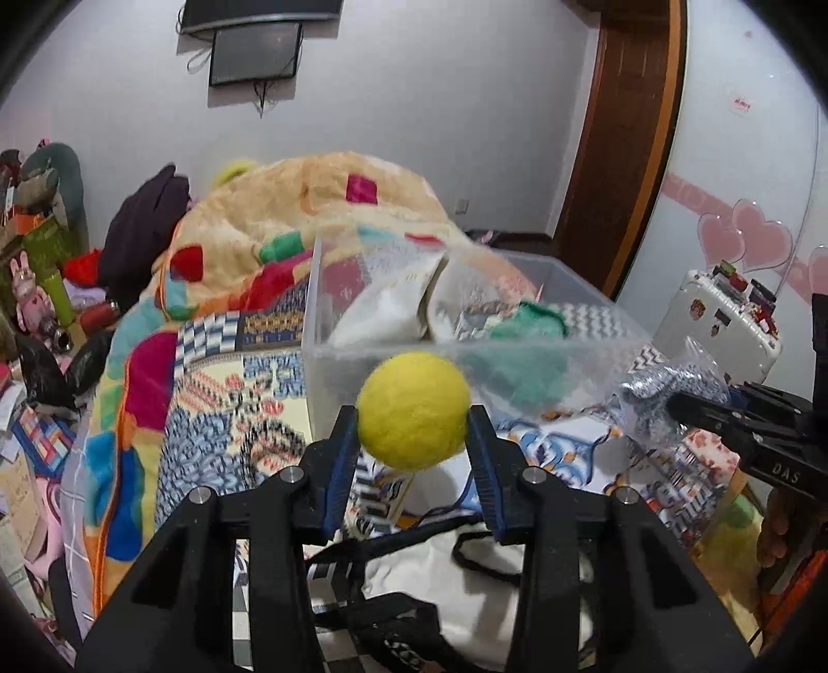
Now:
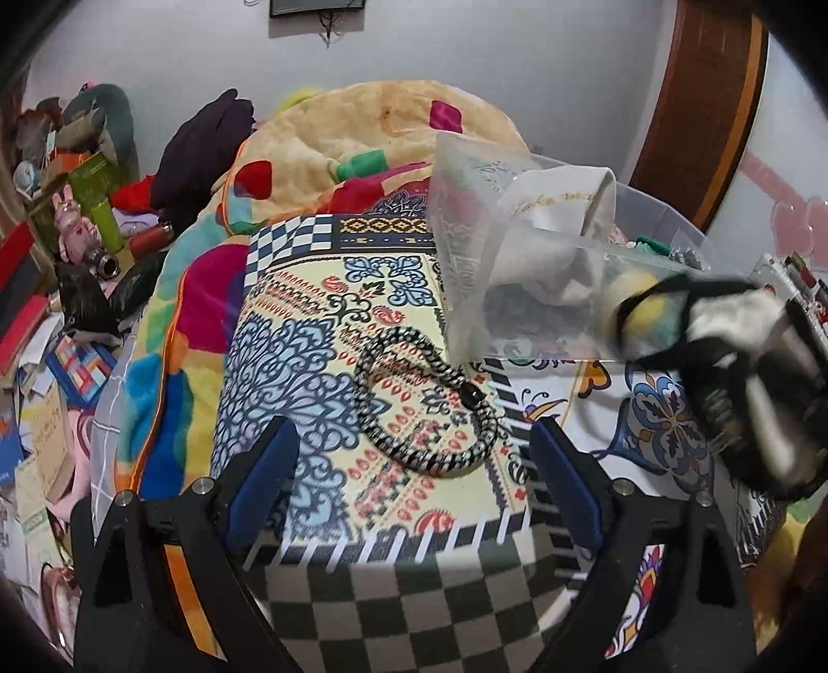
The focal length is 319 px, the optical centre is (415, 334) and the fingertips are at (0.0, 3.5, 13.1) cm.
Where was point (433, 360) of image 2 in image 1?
[295, 443]
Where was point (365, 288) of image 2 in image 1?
[257, 384]
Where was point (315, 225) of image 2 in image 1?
[225, 325]
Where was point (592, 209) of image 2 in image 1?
[429, 290]
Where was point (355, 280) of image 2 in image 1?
[250, 377]
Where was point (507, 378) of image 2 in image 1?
[361, 452]
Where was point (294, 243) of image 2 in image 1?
[208, 343]
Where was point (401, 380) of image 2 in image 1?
[277, 458]
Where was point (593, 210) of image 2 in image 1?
[431, 290]
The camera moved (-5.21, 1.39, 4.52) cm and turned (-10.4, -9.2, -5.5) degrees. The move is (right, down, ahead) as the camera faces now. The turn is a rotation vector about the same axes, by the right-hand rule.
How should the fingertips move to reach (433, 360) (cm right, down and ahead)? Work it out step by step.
Match in image 1: (295, 443)
Lens distortion: too large to triangulate
Depth ≈ 13.7 cm
Right of the camera = (x − centre x) × depth / focal length = (433 − 415) × 13.7 / 319 = 0.8 cm
Down from the camera = (y − centre y) × depth / focal length = (360 − 334) × 13.7 / 319 = 1.1 cm
From the fingertips = (right, down, depth) − fingertips = (0.8, 1.1, 13.7) − (0.0, 3.5, 13.1) = (0.8, -2.4, 0.6) cm
Would the fingertips close on that exact spot? no
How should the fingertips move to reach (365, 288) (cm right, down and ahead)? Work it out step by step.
Match in image 1: (257, 384)
Lens distortion: too large to triangulate
Depth ≈ 18.5 cm
Right of the camera = (x − centre x) × depth / focal length = (365 − 415) × 18.5 / 319 = -2.9 cm
Down from the camera = (y − centre y) × depth / focal length = (288 − 334) × 18.5 / 319 = -2.7 cm
From the fingertips = (right, down, depth) − fingertips = (-2.9, -2.7, 18.5) − (0.0, 3.5, 13.1) = (-2.9, -6.2, 5.4) cm
Would the fingertips close on that exact spot? no
